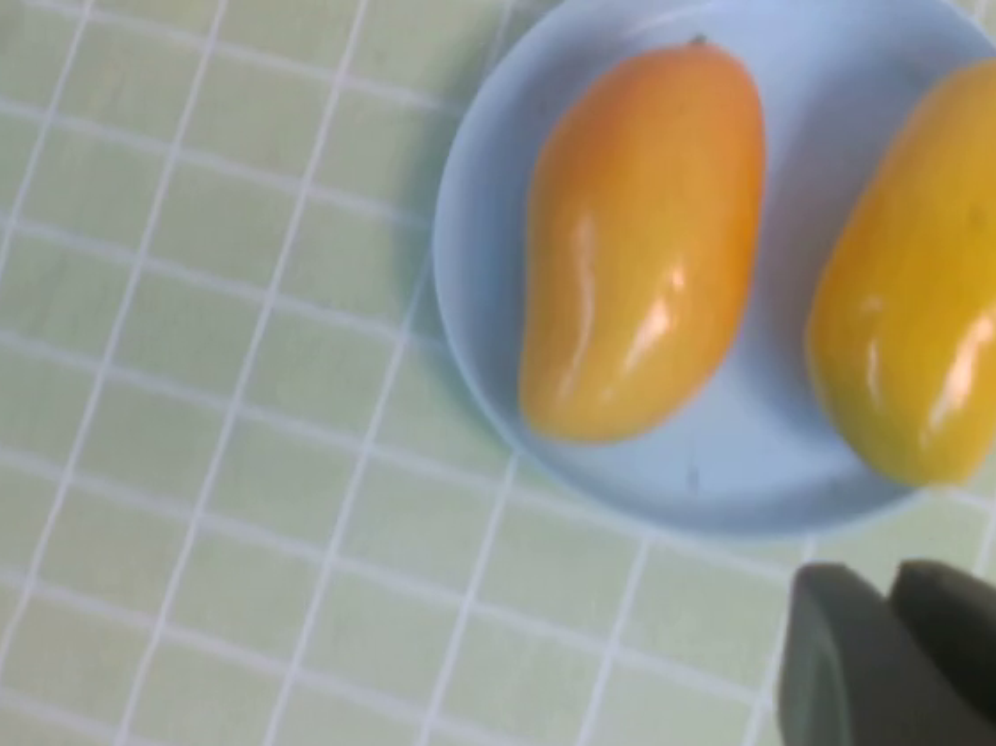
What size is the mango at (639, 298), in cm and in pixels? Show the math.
True span ≈ 11.4 cm
Edge pixels: (631, 436), (654, 50)
Span in the image = √((654 - 631)² + (436 - 50)²) = 387 px
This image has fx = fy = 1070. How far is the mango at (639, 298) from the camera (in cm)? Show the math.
Depth = focal length · true span / span in the image = 1070 · 11.4 / 387 = 31.5 cm
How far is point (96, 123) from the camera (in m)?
0.379
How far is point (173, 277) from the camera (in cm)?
37.1
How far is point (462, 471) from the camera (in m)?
0.354
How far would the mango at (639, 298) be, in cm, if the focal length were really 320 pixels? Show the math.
Depth = focal length · true span / span in the image = 320 · 11.4 / 387 = 9.4 cm
